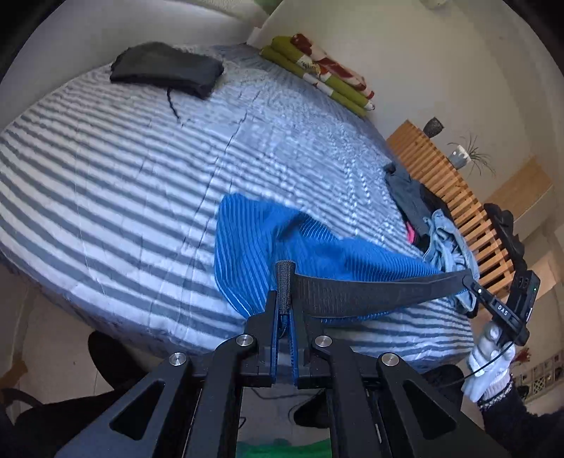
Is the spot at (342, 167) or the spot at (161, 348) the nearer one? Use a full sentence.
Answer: Out of the spot at (342, 167) and the spot at (161, 348), closest to the camera is the spot at (161, 348).
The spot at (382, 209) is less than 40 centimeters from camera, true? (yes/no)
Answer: No.
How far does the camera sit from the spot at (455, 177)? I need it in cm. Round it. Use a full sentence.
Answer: From where the picture was taken, the spot at (455, 177) is about 89 centimeters away.
